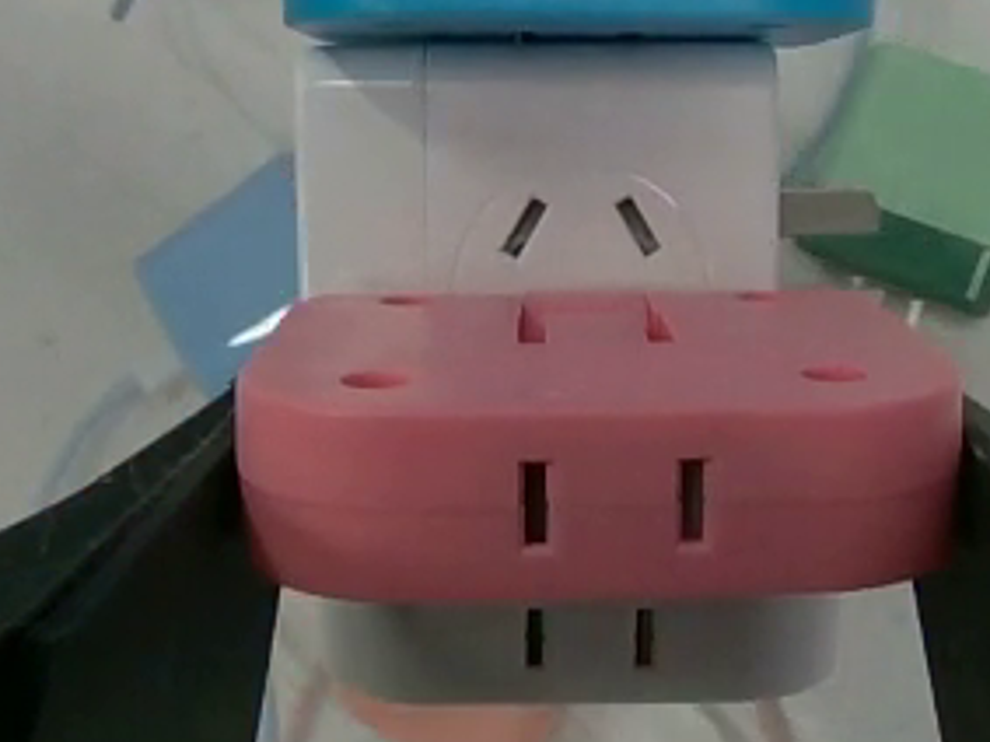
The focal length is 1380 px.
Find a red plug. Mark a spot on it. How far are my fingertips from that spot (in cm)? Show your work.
Where the fingertips would meet: at (602, 422), depth ≈ 14.9 cm
Red plug: at (460, 446), depth ≈ 11.2 cm
Ahead = object depth − fingertip depth = 11.2 − 14.9 = -3.7 cm
Right of the fingertips ≈ -1.1 cm
Down from the fingertips ≈ -0.3 cm
Distance = √(ahead² + right² + down²) = √((-3.7)² + (-1.1)² + (-0.3)²) = 3.9 cm
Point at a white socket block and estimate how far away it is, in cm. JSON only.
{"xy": [467, 166], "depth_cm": 15.3}
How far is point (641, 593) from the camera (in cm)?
11.5
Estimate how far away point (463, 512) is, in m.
0.112
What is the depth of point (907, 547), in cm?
11.8
